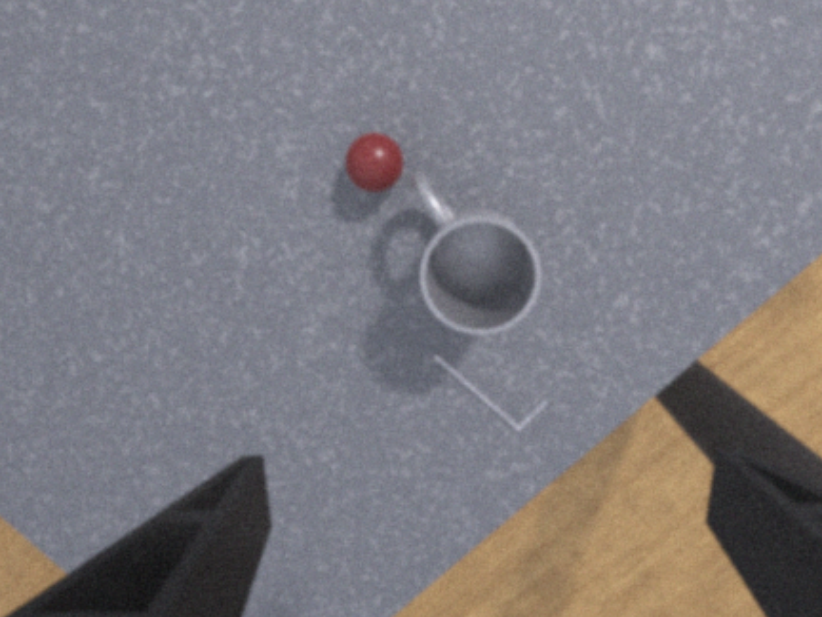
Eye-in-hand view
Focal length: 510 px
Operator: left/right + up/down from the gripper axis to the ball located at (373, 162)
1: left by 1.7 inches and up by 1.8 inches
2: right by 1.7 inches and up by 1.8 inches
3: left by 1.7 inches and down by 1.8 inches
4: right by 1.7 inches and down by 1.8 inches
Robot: 1
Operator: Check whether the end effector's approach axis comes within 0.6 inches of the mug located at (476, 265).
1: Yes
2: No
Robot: 2
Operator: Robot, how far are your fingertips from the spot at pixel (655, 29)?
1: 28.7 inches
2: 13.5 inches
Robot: 2
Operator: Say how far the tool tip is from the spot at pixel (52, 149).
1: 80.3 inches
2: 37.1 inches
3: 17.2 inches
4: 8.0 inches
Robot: 3
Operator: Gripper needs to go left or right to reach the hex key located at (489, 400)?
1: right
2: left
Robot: 1
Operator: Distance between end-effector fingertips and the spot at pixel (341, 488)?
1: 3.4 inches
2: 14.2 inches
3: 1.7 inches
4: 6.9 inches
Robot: 2
